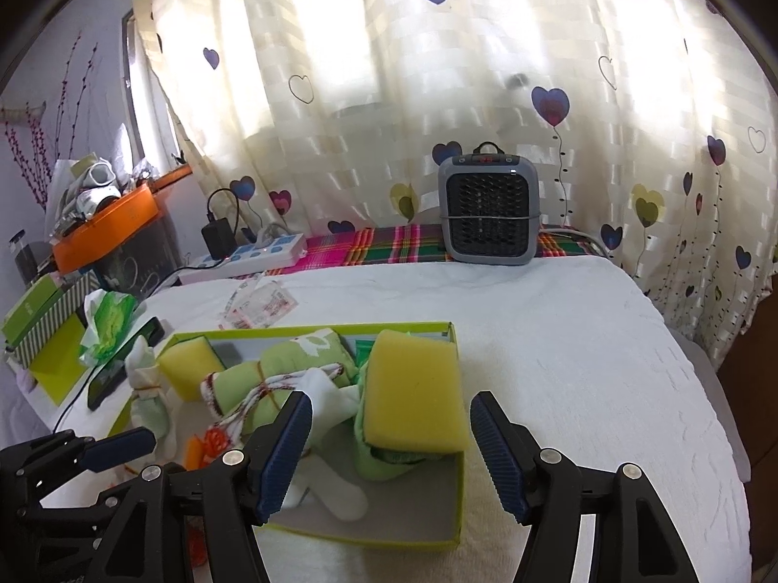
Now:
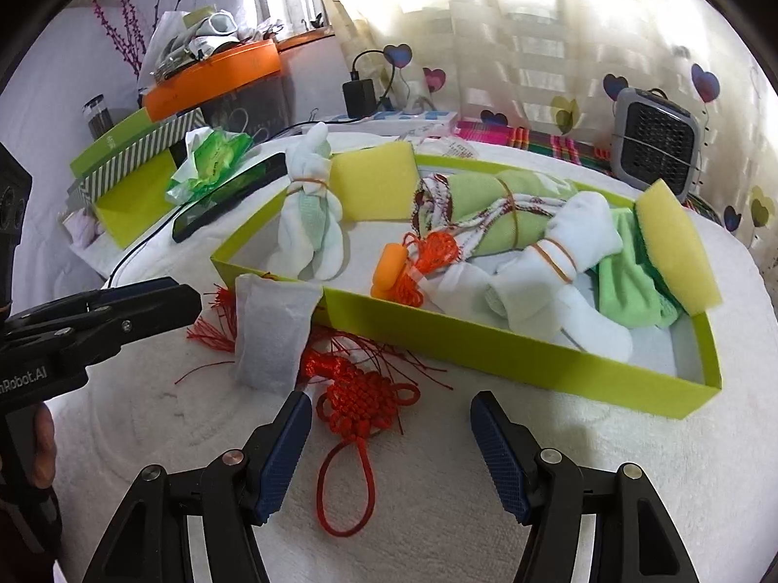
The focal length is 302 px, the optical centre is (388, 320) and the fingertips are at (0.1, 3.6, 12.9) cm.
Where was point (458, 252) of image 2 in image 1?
[230, 440]
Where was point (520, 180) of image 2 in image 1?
[276, 361]
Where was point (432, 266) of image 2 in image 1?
[215, 453]
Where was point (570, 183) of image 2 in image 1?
[331, 338]
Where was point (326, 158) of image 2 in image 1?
[150, 366]
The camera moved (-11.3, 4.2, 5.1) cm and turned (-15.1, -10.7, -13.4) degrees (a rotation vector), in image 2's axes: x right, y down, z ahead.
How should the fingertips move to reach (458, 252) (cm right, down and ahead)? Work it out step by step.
Same point in image 1: (230, 440)
Lens distortion: too large to triangulate
Depth by eye: about 13.8 cm
Right of the camera = (x - centre x) * depth / focal length = (458 - 388) * 13.8 / 302 = 3.2 cm
Down from the camera = (y - centre y) * depth / focal length = (252 - 320) * 13.8 / 302 = -3.1 cm
Offset = (right, down, depth) - fingertips = (3.2, -3.1, 13.8) - (0.1, 3.6, 12.9) = (3.1, -6.7, 0.9) cm
Would closing now pinch that exact spot? no
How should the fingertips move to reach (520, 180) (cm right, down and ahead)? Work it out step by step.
Same point in image 1: (276, 361)
Lens distortion: too large to triangulate
Depth by eye: about 15.0 cm
Right of the camera: about 7.7 cm
Down from the camera: about -8.1 cm
Offset = (right, down, depth) - fingertips = (7.7, -8.1, 15.0) - (0.1, 3.6, 12.9) = (7.6, -11.7, 2.1) cm
Would closing now pinch that exact spot? no
